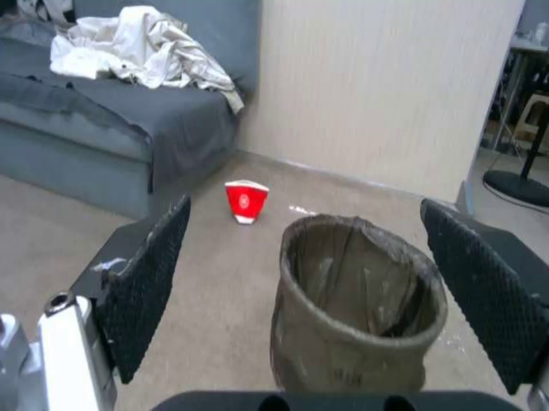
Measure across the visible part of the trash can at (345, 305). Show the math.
Actual span ≈ 24.4 cm
Opposite edges: (275, 300), (446, 313)
Span in pixels = √((446 - 275)² + (313 - 300)²) = 171 px
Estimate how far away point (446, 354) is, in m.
0.688
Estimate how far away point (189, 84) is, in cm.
119.3
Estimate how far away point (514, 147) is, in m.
2.895
